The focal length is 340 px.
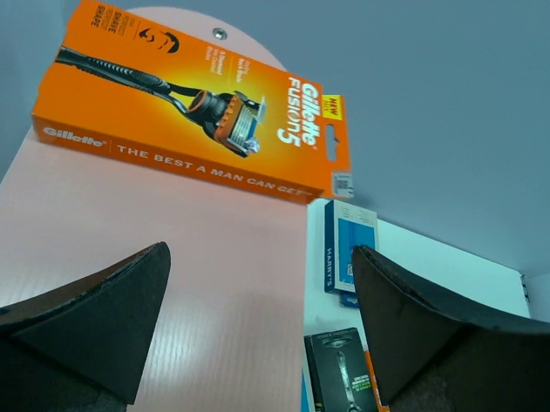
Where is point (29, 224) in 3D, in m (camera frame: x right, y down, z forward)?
(-0.118, 0.009, 0.161)

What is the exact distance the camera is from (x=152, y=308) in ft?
0.415

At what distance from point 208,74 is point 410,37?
0.314 m

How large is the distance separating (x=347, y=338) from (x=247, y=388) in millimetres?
426

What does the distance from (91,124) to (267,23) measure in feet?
1.083

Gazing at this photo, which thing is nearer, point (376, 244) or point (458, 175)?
point (458, 175)

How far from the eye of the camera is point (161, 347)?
163mm

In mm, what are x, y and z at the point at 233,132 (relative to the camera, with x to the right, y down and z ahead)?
(-25, -43, 202)

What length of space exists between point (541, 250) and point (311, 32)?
786 mm

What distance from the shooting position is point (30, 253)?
157 mm

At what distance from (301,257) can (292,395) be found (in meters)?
0.078

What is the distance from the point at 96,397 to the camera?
86 mm

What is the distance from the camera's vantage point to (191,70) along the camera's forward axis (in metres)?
0.207

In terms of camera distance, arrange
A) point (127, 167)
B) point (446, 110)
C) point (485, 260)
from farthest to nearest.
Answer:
1. point (485, 260)
2. point (446, 110)
3. point (127, 167)

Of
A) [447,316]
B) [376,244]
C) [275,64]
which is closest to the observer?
[447,316]

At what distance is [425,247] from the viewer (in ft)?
2.632

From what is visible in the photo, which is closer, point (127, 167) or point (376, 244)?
point (127, 167)

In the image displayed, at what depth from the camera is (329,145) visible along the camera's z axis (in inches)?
9.10

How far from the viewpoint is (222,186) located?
213mm

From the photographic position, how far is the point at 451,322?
0.068 metres

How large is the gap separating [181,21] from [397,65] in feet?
0.995

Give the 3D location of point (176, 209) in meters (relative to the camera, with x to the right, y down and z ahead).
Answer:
(-0.056, 0.002, 0.195)

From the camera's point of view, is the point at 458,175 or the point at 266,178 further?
the point at 458,175
